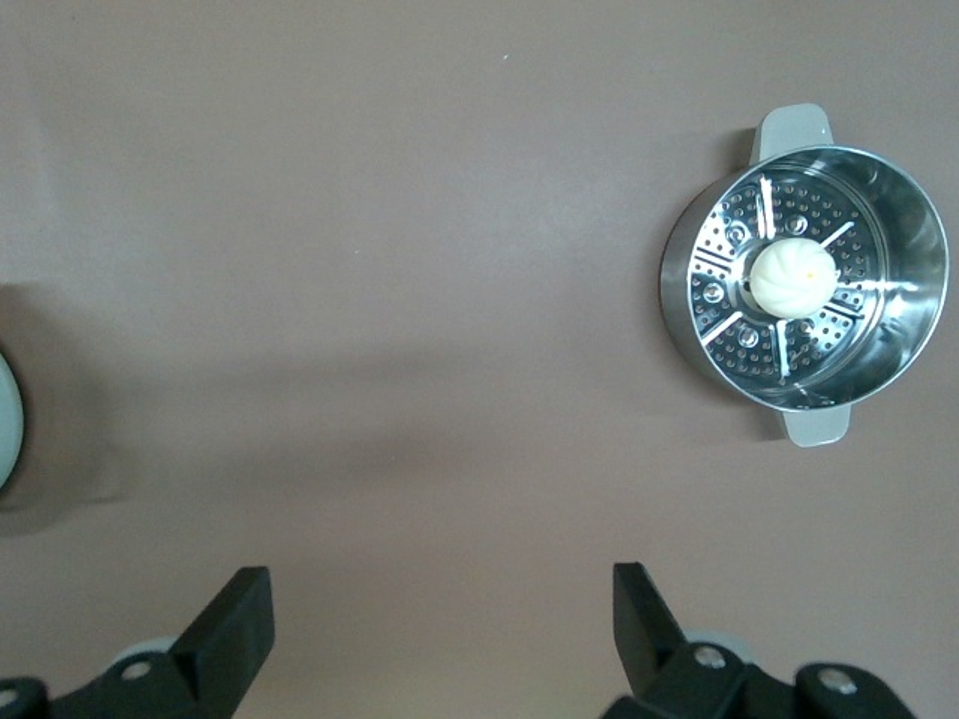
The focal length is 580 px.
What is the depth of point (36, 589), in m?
0.617
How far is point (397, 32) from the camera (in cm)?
54.8
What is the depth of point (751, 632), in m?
0.640
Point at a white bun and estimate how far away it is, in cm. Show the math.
Location: (791, 277)
Edges: (793, 238), (793, 318)
Apparent size = 318 − 238 = 80 px
Real size ≈ 7.6 cm
Distance from the camera = focal length × real size / apparent size = 580 × 7.6 / 80 = 55.1 cm
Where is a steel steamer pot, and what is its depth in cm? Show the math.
Location: (681, 292)
Edges: (718, 384), (895, 168)
Apparent size = √((895 − 718)² + (384 − 168)²) = 279 px
Real size ≈ 24.8 cm
Distance from the camera = focal length × real size / apparent size = 580 × 24.8 / 279 = 51.6 cm
